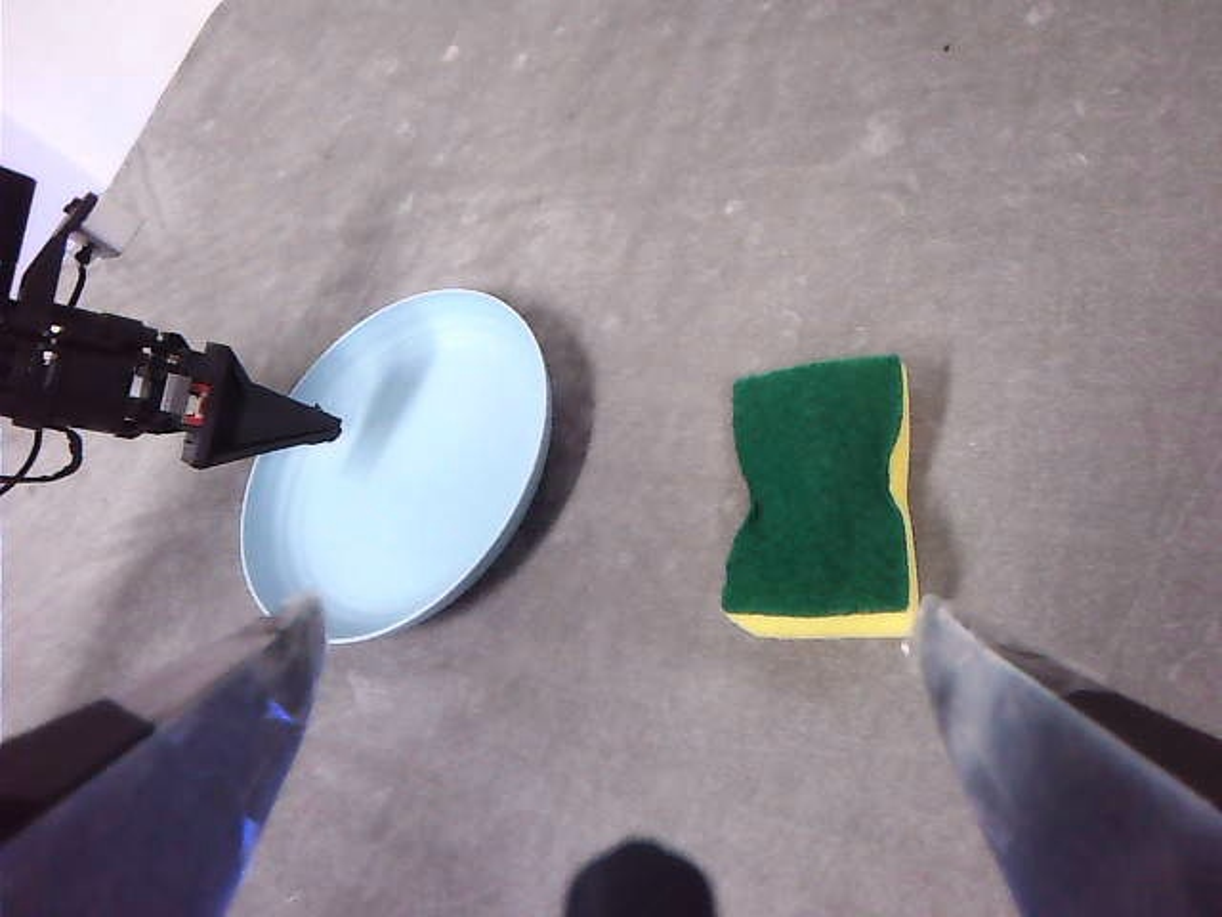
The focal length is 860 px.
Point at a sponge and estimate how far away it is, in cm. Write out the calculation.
Position in the image: (821, 564)
Edges: (820, 363), (820, 637)
Size in pixels = 637 - 363 = 274 px
Real size ≈ 10.3 cm
Depth = focal length × real size / size in pixels = 860 × 10.3 / 274 = 32.3 cm
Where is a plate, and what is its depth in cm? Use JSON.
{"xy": [379, 520], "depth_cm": 46.1}
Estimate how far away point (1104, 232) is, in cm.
33.8
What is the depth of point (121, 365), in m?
0.389
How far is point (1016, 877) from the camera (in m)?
0.107
